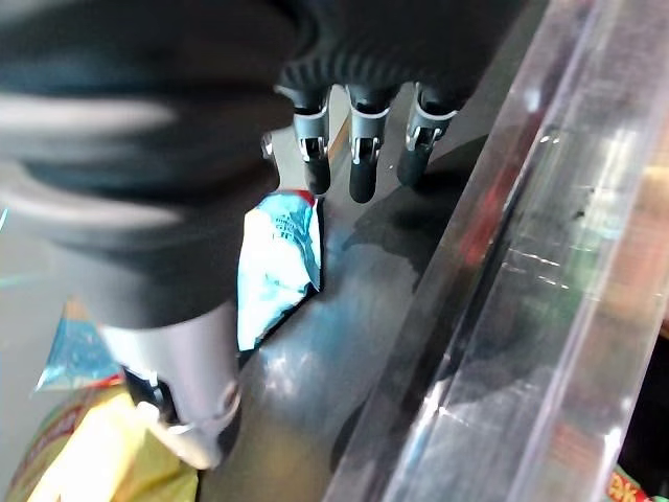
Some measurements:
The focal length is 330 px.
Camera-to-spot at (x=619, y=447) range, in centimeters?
7.3cm
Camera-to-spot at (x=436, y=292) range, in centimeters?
10.9cm
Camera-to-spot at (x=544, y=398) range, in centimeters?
8.3cm
